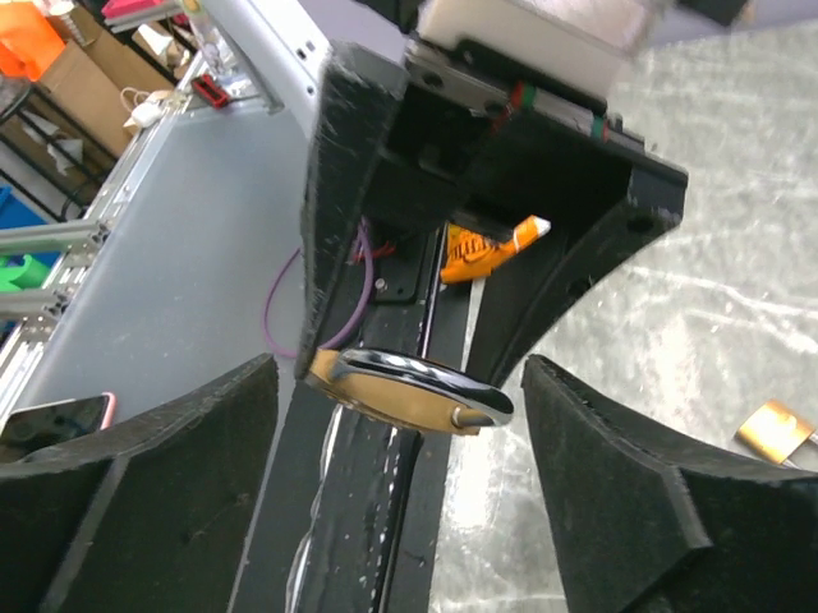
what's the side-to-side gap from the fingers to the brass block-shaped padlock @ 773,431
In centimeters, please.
24.7 cm right, roughly.

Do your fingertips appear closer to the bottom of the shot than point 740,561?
No.

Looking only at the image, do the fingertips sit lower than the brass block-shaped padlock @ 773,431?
No.

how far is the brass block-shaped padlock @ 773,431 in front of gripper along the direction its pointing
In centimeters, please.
7.1 cm more.

